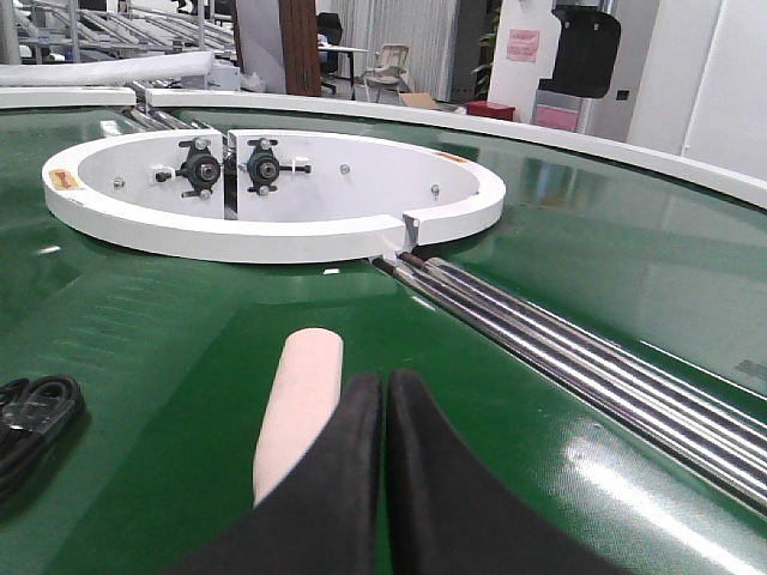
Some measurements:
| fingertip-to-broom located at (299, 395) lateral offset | 4.4 cm left |
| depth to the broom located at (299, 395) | 32.2 cm |
